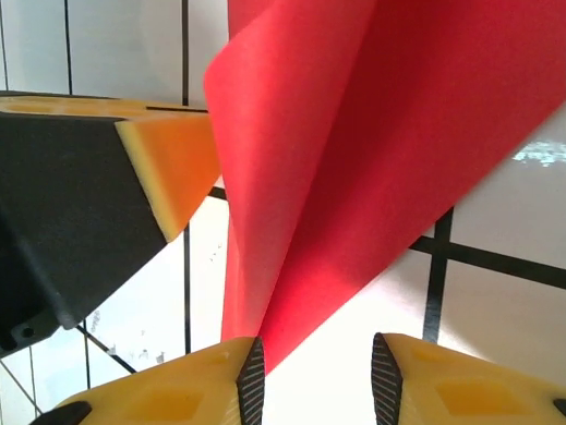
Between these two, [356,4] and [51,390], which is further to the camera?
[51,390]

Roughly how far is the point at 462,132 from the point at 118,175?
0.268 ft

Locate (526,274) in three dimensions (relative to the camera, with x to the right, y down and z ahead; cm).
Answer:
(5.0, 1.3, 8.5)

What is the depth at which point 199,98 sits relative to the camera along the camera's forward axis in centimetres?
15.0

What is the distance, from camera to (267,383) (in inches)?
5.80

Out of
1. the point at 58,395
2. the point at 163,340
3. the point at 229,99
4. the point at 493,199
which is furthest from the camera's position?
the point at 58,395

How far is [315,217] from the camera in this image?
10.9 centimetres

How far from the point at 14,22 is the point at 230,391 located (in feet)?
0.933

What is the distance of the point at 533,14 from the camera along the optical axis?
2.91 inches

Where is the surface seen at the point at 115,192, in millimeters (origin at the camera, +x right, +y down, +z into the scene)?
(-42, -5, 110)

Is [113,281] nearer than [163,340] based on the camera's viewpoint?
Yes

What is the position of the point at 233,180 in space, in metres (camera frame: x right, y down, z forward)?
(-0.013, -0.009, 0.114)

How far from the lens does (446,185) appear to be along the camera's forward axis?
0.091m

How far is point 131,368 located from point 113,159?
148 mm

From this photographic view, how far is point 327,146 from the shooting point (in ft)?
0.333

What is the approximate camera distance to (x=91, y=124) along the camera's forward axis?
0.336ft

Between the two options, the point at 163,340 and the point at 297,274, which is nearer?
the point at 297,274

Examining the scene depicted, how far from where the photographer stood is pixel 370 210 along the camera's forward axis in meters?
0.102

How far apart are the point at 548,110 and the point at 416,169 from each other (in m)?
0.028

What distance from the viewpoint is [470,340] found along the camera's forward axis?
9.6 cm

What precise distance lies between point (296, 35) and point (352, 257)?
0.055 m

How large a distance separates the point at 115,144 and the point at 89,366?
0.644ft

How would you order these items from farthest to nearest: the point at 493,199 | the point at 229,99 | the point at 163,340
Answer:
the point at 163,340 > the point at 229,99 > the point at 493,199
